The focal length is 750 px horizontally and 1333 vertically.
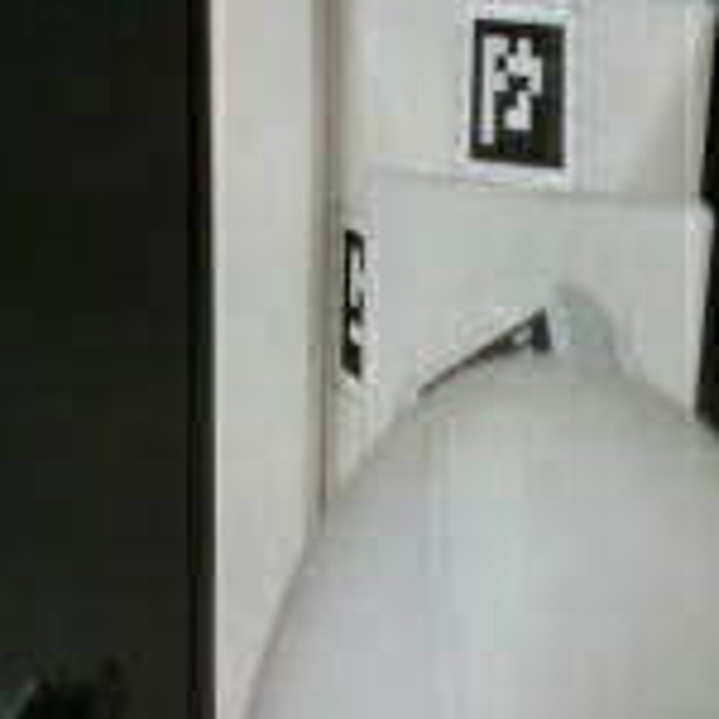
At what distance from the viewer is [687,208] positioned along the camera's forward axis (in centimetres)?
11.6

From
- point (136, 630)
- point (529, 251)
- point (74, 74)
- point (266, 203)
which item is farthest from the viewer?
point (136, 630)

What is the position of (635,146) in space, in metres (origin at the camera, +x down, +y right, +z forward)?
(-0.026, 0.059, 0.157)

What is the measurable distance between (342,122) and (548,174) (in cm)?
4.6

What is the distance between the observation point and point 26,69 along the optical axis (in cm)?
19.0

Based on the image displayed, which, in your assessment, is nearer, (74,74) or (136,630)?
(74,74)

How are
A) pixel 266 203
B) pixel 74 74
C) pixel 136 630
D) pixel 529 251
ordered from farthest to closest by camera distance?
pixel 136 630 → pixel 74 74 → pixel 266 203 → pixel 529 251

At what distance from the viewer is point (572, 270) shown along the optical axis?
11.9cm

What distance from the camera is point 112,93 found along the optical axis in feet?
0.618

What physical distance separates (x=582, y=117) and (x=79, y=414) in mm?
134

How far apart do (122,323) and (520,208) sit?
0.387 feet

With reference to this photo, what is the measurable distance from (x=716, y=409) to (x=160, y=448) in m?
0.143

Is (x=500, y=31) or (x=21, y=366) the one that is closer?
(x=500, y=31)

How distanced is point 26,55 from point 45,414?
0.052m

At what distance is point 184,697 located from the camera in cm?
21.7

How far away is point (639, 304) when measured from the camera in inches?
4.65

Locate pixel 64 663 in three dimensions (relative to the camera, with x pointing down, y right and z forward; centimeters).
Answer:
(4.8, -8.1, 22.0)

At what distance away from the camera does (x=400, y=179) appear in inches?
4.75

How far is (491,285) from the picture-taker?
0.121 m

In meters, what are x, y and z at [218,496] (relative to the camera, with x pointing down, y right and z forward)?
(0.017, -0.031, 0.172)

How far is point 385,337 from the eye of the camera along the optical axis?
0.409 feet

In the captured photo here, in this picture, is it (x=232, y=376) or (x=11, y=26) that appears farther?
(x=11, y=26)

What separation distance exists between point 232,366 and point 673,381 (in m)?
0.090
